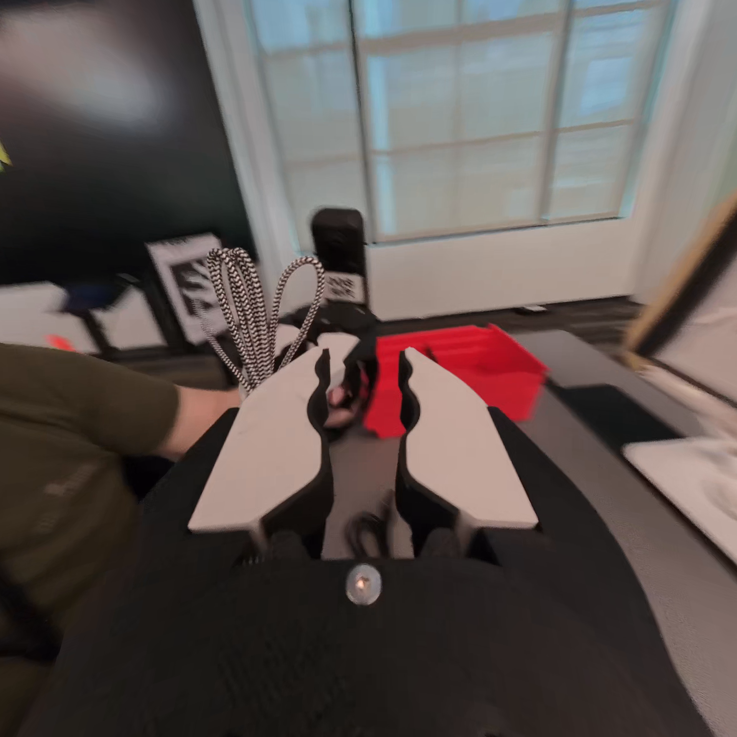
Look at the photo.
- For this image, determine the depth of the surface at (693, 628). Give it in centimetres. Answer in a sentence.
- The estimated depth of the surface at (693, 628) from the camera is 26.9 cm.
- For this image, determine the depth of the surface at (584, 227). Give it in centimetres. Answer in a sentence.
- The estimated depth of the surface at (584, 227) from the camera is 275.8 cm.
- For this image, determine the depth of the surface at (551, 283). Give it in centimetres. Answer in a sentence.
- The estimated depth of the surface at (551, 283) from the camera is 296.5 cm.
- For this image, determine the depth of the surface at (638, 159). Give it in centimetres. Answer in a sentence.
- The estimated depth of the surface at (638, 159) from the camera is 256.3 cm.
- For this image, determine the depth of the surface at (14, 126). Give it in centimetres. Answer in a sentence.
- The estimated depth of the surface at (14, 126) from the camera is 114.7 cm.
- For this image, determine the depth of the surface at (405, 360). Give it in centimetres. Answer in a sentence.
- The estimated depth of the surface at (405, 360) from the camera is 11.7 cm.
- Give me the depth of the surface at (137, 27). Give it in centimetres. Answer in a sentence.
- From the lens, the surface at (137, 27) is about 104.4 cm away.
- How much is the distance from the surface at (14, 126) to the surface at (551, 283) in centimetres? Answer in a sentence.
- The estimated distance from the surface at (551, 283) to the surface at (14, 126) is 356.3 cm.
